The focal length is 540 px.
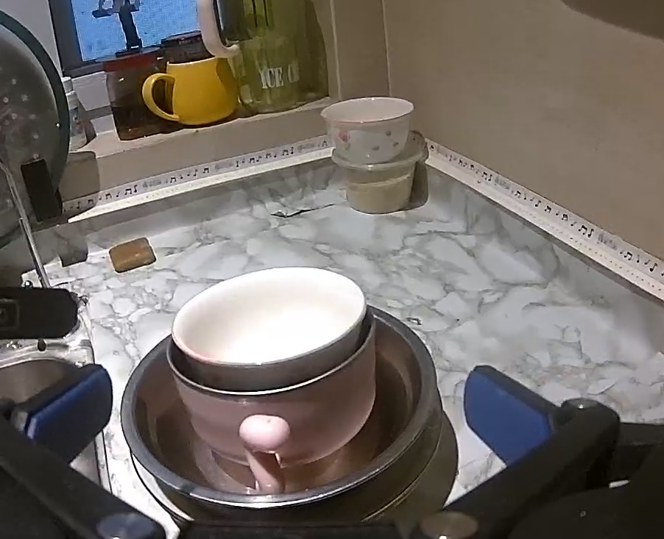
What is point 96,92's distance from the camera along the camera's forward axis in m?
0.657

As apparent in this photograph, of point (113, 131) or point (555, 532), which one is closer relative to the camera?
point (555, 532)

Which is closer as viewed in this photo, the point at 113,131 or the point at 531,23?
the point at 531,23

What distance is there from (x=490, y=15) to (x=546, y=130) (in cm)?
12.9

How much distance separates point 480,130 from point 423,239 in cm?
13.9

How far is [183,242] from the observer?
0.661 metres

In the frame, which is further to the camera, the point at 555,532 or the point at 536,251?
the point at 536,251

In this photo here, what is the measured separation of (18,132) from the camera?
21.45 inches

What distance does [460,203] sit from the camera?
0.638 metres

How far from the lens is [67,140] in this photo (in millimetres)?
568

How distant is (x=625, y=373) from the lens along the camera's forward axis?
41.1 cm

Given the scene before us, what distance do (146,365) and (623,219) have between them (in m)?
0.401

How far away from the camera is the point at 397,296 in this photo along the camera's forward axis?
0.533m

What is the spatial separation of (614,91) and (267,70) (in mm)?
424

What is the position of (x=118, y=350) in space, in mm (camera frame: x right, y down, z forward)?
(-203, 79, 497)

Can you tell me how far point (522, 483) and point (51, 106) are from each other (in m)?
0.620

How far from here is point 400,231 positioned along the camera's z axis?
64.1cm

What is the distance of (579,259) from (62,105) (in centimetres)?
56.3

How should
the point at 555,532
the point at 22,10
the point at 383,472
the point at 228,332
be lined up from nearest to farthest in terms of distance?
1. the point at 555,532
2. the point at 383,472
3. the point at 228,332
4. the point at 22,10

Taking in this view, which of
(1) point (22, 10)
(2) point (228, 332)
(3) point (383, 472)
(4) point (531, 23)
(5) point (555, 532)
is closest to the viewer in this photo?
(5) point (555, 532)

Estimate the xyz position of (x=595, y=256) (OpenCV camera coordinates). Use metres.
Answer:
(0.239, -0.009, 0.458)

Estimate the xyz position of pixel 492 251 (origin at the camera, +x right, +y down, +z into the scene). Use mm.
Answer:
(176, -18, 589)

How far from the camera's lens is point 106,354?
49.0cm
